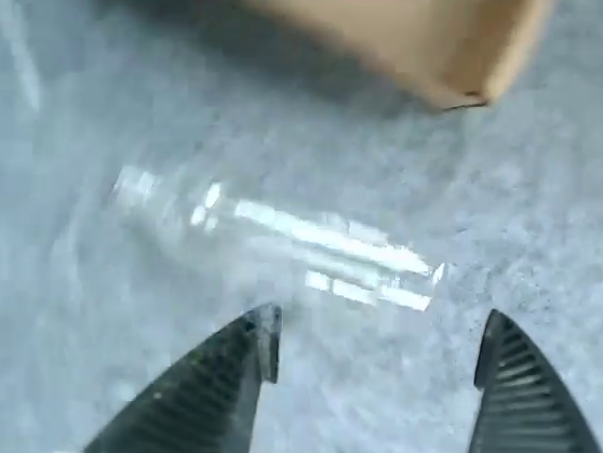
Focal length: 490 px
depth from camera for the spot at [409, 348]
20.5 centimetres from the camera.
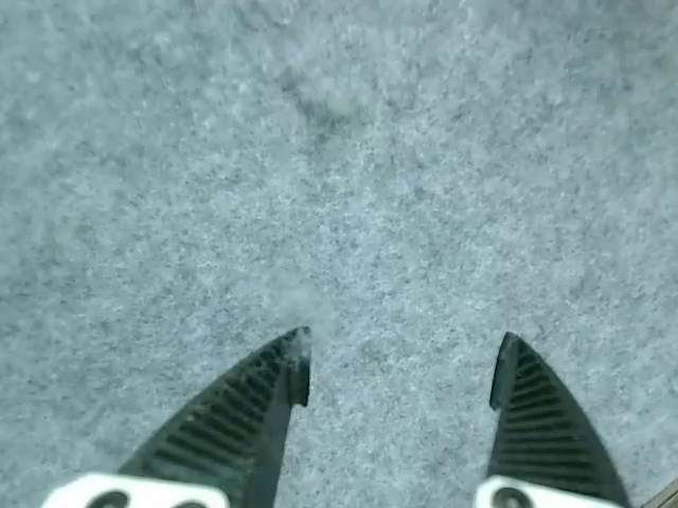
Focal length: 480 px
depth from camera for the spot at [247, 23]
15.3 centimetres from the camera.
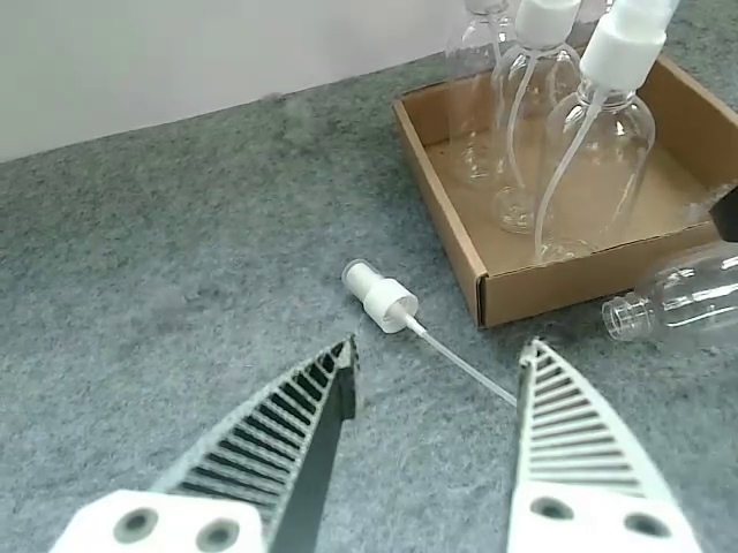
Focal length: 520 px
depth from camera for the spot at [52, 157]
42.5 centimetres from the camera.
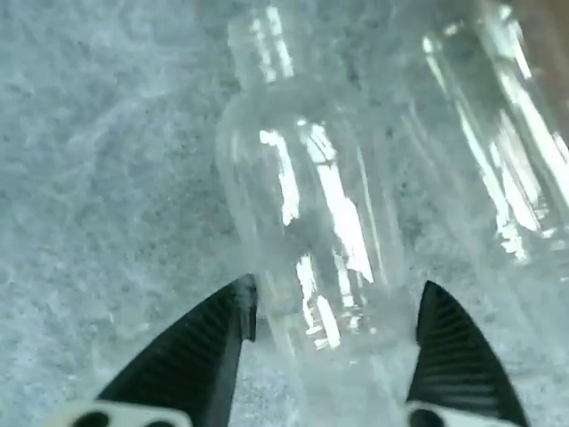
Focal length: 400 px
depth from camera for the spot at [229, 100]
11.8 centimetres from the camera.
